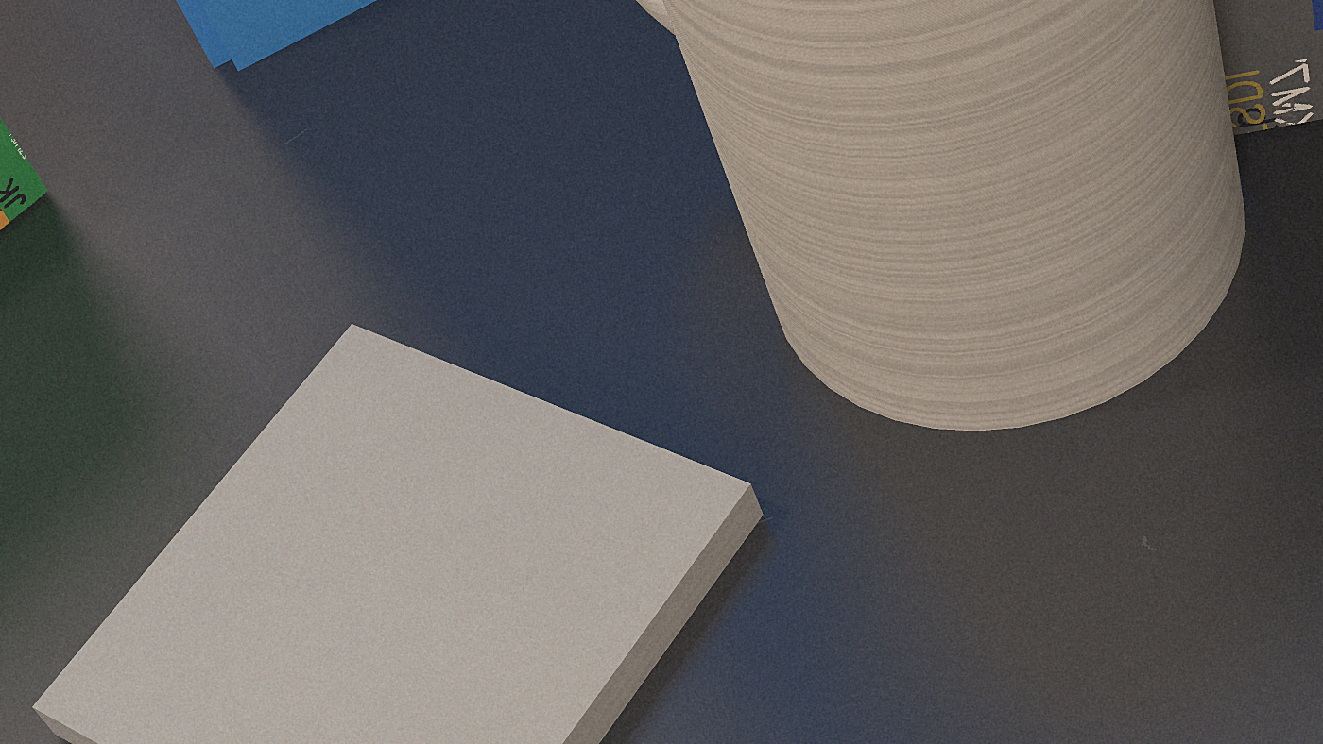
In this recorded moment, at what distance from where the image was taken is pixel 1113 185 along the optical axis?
333mm

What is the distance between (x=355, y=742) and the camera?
0.35 meters

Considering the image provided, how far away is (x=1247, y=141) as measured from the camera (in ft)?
1.26

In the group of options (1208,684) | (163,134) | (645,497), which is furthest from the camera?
(163,134)

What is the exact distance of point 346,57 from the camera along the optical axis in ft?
1.47

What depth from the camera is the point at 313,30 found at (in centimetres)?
45.5

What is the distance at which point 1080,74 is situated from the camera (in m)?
0.32

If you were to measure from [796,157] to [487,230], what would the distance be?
3.71 inches

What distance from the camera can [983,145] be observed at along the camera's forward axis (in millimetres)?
321

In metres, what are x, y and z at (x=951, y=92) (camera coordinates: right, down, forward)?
(0.034, -0.033, 0.314)

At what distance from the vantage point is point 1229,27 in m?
0.37

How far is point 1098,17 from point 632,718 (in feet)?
0.36

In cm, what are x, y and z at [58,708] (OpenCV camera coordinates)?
(-8.3, 4.6, 36.7)

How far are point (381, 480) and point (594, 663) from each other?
4.9 centimetres

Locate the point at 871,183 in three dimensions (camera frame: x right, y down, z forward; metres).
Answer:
(0.026, -0.023, 0.328)

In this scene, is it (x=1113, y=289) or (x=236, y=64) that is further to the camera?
(x=236, y=64)

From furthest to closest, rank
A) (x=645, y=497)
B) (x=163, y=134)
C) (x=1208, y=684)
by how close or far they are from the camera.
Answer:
(x=163, y=134) > (x=645, y=497) > (x=1208, y=684)

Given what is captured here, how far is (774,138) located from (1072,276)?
0.04 m

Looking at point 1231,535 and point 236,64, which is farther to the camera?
point 236,64

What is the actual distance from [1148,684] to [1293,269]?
69 millimetres

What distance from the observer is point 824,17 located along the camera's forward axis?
0.31 m

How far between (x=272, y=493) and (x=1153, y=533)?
12.5cm
